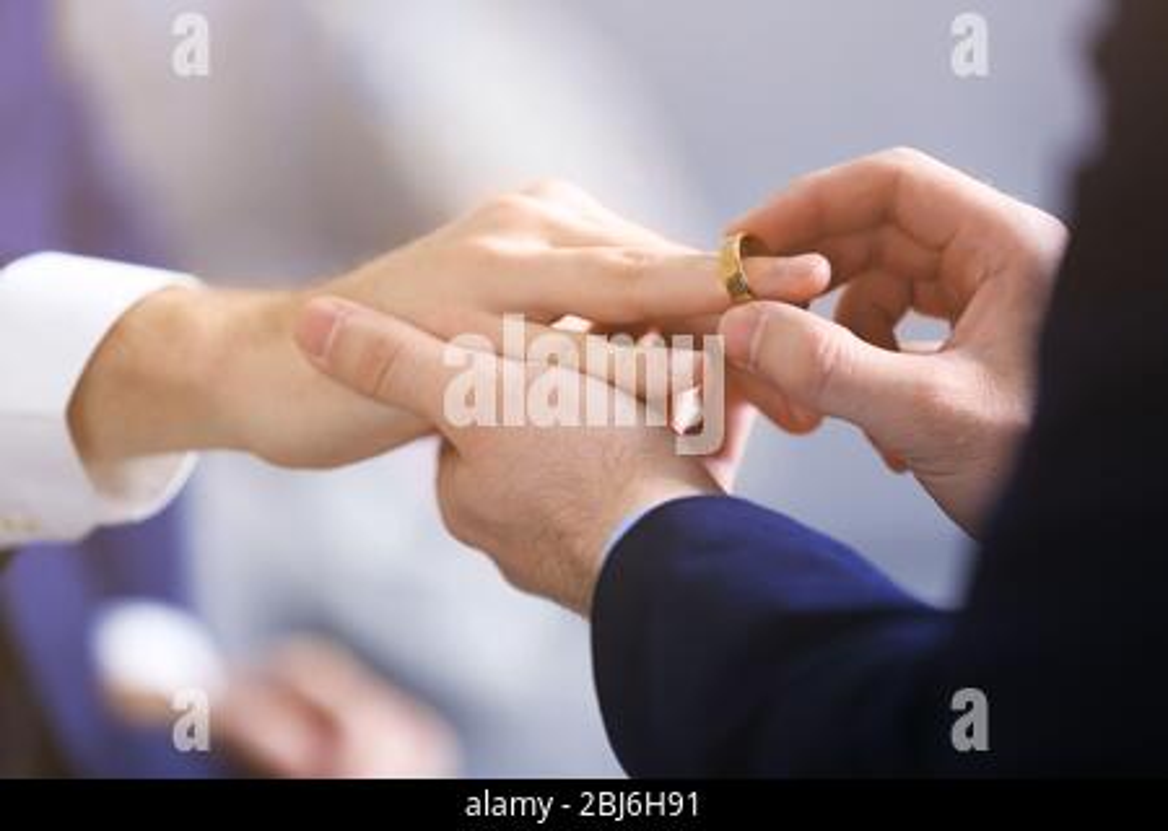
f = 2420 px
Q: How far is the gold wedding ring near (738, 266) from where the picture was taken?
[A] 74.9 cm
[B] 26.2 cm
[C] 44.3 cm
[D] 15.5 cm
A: A
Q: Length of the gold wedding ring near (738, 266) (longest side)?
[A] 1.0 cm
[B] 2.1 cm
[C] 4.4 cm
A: B
